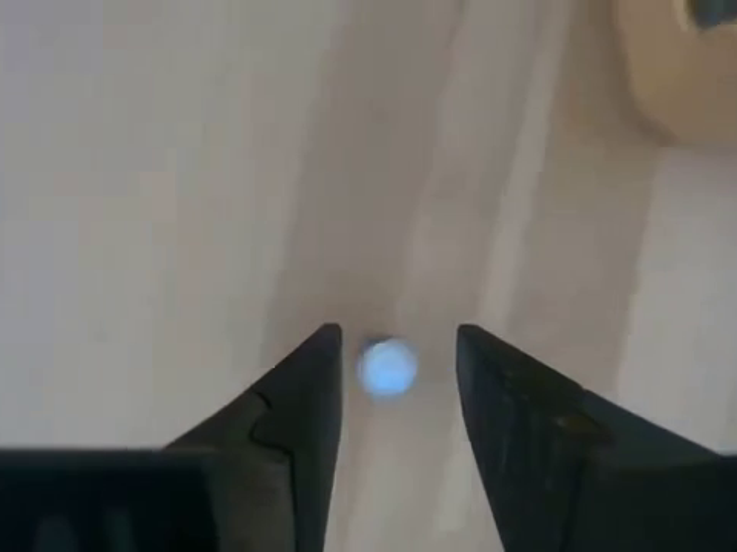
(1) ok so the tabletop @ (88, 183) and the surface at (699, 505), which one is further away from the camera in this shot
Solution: That would be the tabletop @ (88, 183).
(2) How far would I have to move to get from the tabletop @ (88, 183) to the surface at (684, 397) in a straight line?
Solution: Just about 25.6 centimeters.
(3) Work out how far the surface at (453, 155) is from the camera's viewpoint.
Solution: About 20.2 centimeters.
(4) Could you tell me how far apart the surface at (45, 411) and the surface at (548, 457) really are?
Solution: Roughly 20.5 centimeters in a straight line.
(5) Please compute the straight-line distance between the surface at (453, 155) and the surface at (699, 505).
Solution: Somewhere around 17.3 centimeters.
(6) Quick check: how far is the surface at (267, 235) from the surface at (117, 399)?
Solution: Just about 9.1 centimeters.
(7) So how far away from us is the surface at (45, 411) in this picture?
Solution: The surface at (45, 411) sits about 19.7 centimeters away.
